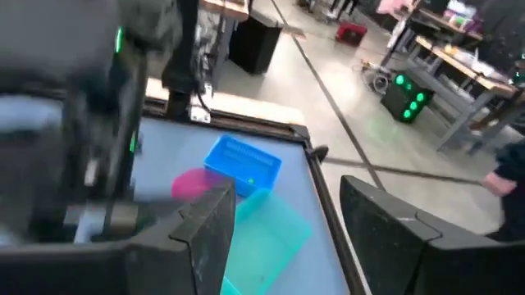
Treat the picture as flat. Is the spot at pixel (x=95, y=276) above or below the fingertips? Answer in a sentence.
In the picture, the spot at pixel (x=95, y=276) is below the fingertips.
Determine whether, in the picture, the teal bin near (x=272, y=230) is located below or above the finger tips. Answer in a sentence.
In the picture, the teal bin near (x=272, y=230) is below the finger tips.
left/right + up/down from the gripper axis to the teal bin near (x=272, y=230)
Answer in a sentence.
In the gripper's own frame, pointing the fingers straight at the teal bin near (x=272, y=230) calls for a shift of 0.5in to the right and 11.3in down.
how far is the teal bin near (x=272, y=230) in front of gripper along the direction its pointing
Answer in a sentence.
The along-axis distance from the fingertips to the teal bin near (x=272, y=230) works out to 13.6in.
